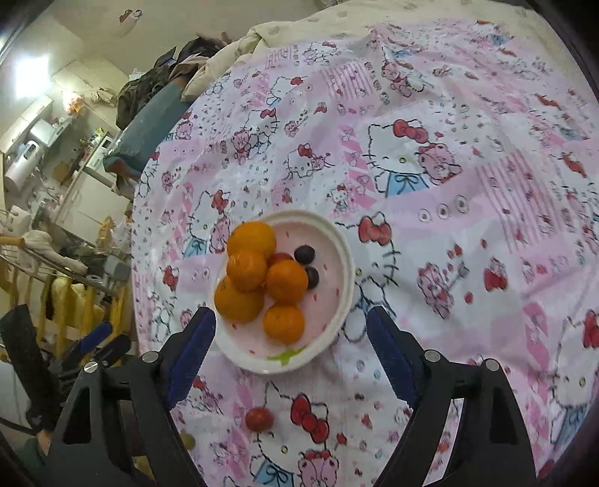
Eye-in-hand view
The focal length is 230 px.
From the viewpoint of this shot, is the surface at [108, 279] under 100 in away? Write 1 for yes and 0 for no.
1
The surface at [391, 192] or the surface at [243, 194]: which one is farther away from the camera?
The surface at [243, 194] is the farther one.
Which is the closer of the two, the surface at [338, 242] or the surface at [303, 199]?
That's the surface at [338, 242].
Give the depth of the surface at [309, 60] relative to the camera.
About 17.9 in from the camera.
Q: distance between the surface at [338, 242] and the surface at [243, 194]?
Around 7.4 in.
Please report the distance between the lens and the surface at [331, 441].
Its depth is about 6.5 in.
